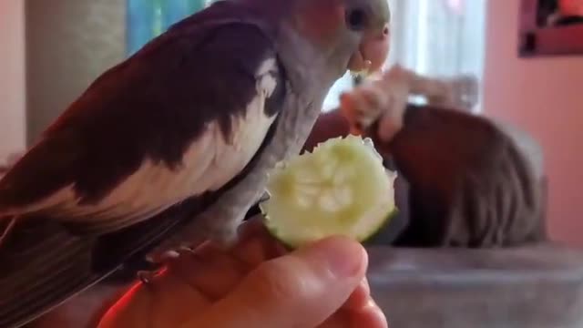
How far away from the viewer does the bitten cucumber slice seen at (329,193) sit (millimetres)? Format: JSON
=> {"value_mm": 466}
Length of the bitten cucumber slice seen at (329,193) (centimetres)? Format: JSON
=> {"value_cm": 5}
